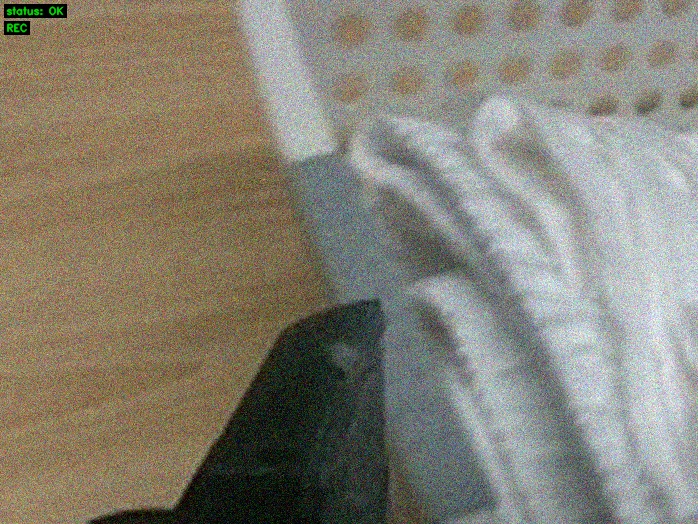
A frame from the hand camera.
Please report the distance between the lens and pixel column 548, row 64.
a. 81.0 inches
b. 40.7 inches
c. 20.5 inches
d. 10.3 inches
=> d.
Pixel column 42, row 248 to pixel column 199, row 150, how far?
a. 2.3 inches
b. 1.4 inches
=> a.
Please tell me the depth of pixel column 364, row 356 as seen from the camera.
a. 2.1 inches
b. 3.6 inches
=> b.
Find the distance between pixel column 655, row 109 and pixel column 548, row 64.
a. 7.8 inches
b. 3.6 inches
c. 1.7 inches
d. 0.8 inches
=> c.
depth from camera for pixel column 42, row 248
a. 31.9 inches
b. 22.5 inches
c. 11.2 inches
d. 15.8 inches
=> c.
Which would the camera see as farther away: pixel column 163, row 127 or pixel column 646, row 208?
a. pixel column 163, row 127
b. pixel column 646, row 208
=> a.
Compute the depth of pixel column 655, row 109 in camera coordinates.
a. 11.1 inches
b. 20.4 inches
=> a.
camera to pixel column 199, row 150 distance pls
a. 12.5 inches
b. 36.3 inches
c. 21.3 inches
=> a.
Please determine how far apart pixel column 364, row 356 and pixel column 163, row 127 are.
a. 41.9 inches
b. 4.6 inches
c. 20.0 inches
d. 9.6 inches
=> d.
